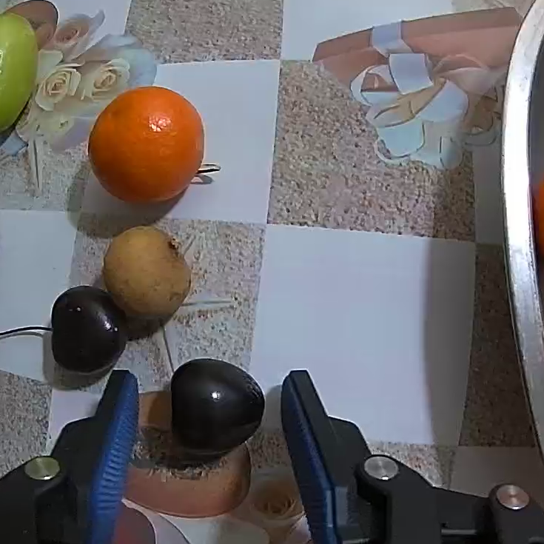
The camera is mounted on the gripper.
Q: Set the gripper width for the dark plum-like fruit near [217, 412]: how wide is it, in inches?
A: Maybe 1.0 in.
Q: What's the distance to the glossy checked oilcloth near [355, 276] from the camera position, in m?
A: 0.130 m from the camera.
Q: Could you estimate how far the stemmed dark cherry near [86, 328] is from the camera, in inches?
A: Around 5.1 in.
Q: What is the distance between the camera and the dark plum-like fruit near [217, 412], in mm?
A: I'd say 114 mm.
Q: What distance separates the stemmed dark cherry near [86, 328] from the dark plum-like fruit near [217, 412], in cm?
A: It's about 4.5 cm.
